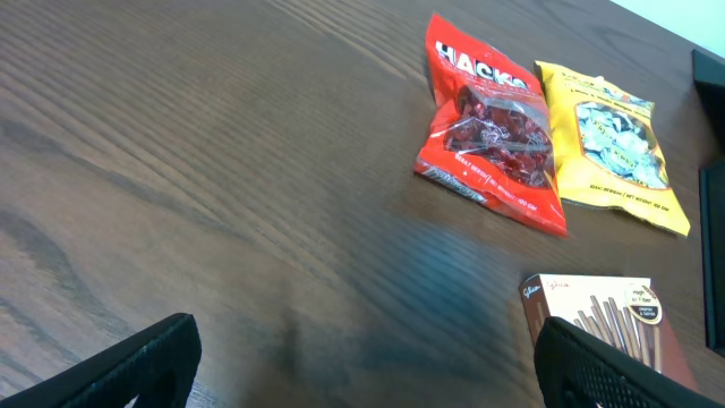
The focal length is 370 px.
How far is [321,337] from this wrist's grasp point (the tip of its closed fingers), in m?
0.094

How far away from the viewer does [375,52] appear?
0.998 ft

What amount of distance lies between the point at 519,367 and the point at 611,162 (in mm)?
166

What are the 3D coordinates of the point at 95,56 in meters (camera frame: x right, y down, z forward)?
(-0.174, -0.096, 0.235)

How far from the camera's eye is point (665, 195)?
26.6cm

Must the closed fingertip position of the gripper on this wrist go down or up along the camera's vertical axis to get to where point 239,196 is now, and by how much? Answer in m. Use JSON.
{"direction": "up", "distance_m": 0.038}

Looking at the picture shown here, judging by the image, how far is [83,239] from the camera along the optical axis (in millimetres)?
177

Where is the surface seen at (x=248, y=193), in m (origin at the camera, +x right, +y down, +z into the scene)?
(-0.067, -0.006, 0.211)

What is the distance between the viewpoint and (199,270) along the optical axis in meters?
0.183

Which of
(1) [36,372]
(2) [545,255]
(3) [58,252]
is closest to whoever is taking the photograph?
(1) [36,372]

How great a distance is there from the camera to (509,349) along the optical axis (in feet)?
0.657

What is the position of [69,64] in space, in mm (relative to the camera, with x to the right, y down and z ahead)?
(-184, -88, 227)

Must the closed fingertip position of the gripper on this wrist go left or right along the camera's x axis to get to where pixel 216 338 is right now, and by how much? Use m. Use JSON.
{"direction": "left", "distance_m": 0.068}

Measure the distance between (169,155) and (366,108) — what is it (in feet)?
0.441

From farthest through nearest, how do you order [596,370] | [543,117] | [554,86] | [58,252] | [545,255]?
[554,86]
[543,117]
[545,255]
[58,252]
[596,370]

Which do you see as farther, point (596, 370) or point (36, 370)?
point (36, 370)

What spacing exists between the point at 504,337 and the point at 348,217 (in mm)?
111

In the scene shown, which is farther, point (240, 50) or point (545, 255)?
point (240, 50)

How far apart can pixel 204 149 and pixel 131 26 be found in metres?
0.119

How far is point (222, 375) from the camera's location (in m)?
0.163

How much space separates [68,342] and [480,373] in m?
0.192

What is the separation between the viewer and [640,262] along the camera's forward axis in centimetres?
25.6

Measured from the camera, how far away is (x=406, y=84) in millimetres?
293

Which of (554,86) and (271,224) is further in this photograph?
(554,86)

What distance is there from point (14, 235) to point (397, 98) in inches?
9.42

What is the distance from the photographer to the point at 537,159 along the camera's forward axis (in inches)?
9.20

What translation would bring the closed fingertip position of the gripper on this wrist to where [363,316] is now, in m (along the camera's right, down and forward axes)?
(0.000, 0.025, 0.096)
